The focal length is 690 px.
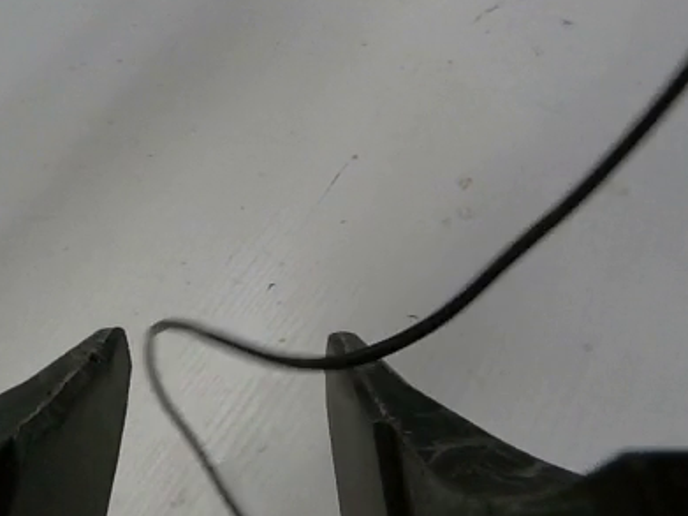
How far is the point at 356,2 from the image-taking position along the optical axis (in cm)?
36.1

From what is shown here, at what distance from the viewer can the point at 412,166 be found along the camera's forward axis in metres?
0.292

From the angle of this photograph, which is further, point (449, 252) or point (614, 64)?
point (614, 64)

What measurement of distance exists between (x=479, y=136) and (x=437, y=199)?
1.43 inches

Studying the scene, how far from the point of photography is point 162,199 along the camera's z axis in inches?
12.01

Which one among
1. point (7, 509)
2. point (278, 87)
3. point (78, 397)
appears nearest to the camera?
point (7, 509)

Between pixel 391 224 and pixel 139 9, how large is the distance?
0.225m

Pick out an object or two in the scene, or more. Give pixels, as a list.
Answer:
- cord (525, 236)

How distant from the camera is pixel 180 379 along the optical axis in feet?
0.824

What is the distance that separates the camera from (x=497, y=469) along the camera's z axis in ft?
0.253

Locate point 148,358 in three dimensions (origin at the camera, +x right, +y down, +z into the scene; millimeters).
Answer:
(-75, 39, 259)

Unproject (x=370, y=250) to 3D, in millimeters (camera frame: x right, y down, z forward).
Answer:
(10, -3, 271)

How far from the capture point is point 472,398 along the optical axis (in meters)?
0.231

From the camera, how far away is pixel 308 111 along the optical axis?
32.1 centimetres

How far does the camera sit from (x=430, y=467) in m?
0.076

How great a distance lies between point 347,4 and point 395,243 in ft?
0.510

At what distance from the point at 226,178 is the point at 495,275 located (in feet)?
0.408

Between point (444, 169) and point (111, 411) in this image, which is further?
point (444, 169)
